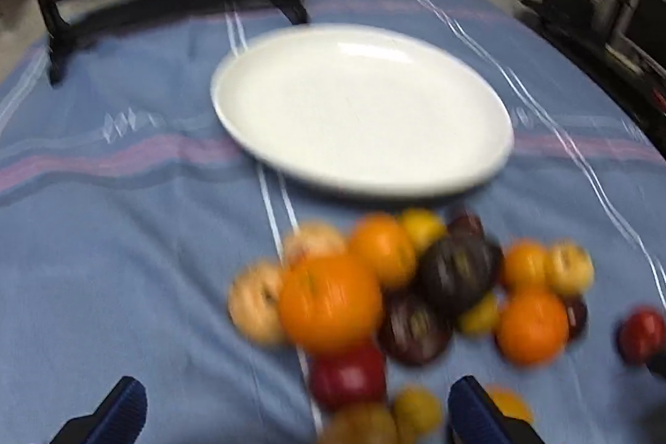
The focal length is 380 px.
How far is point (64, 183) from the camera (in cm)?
25.6
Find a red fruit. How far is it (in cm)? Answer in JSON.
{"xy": [345, 379], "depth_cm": 16.2}
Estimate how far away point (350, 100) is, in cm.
31.7
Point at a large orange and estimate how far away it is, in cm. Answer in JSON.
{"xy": [332, 295], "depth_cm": 15.1}
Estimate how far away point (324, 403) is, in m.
0.166
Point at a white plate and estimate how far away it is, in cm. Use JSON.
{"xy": [352, 109], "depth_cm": 30.8}
